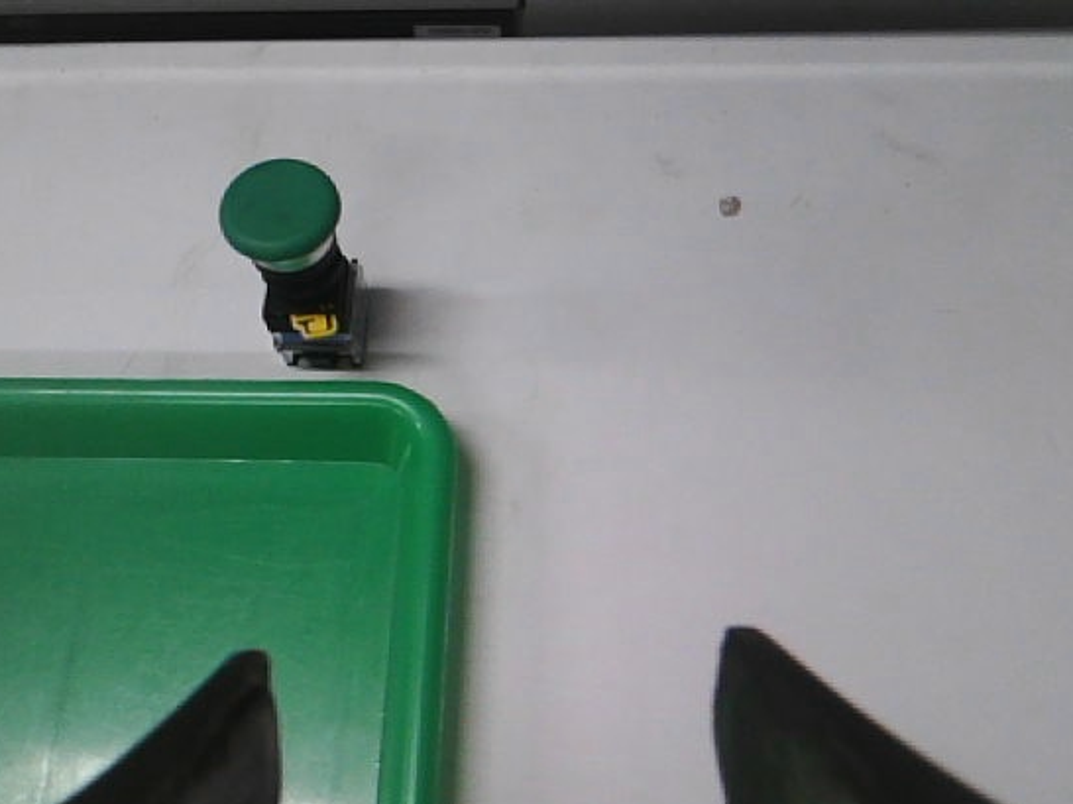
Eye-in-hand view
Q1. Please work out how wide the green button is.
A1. Approx. 3.7 centimetres

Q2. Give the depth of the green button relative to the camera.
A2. Approx. 30.5 centimetres

